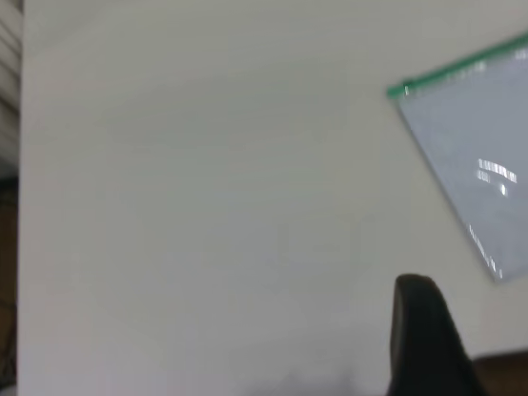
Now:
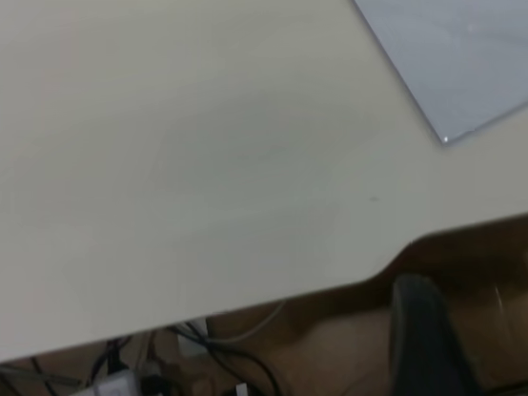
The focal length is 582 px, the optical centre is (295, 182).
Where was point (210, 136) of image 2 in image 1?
[302, 263]
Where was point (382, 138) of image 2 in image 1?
[444, 273]
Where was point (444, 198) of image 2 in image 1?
[495, 329]
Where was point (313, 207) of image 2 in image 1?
[384, 329]
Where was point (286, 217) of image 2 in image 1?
[362, 335]
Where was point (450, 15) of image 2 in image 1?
[505, 169]
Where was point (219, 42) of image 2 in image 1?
[312, 183]
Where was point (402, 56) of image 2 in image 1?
[463, 203]
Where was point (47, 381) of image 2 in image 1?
out of view
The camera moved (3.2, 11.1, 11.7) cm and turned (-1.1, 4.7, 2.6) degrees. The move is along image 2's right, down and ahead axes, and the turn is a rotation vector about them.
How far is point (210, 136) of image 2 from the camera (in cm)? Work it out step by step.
Match in image 1: (302, 263)
Lens distortion: small
Without the rotation = (302, 263) rotated by (1.1, -4.7, -2.6) degrees = (258, 252)
Shift in y = 252 - 136 = 116 px
Pixels from centre = 252 - 182 = 70 px
Depth = (focal length * move down - pixels from centre * move ahead) / shift = (582 * 11.1 - 70 * 11.7) / 116 = (6460.2 - 819) / 116 = 5641.2 / 116 = 48.6 cm
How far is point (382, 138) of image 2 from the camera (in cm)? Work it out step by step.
Match in image 1: (444, 273)
Lens distortion: small
Without the rotation = (444, 273) rotated by (1.1, -4.7, -2.6) degrees = (397, 254)
Shift in y = 254 - 138 = 116 px
Pixels from centre = 254 - 182 = 72 px
Depth = (focal length * move down - pixels from centre * move ahead) / shift = (582 * 11.1 - 72 * 11.7) / 116 = (6460.2 - 842.4) / 116 = 5617.8 / 116 = 48.4 cm
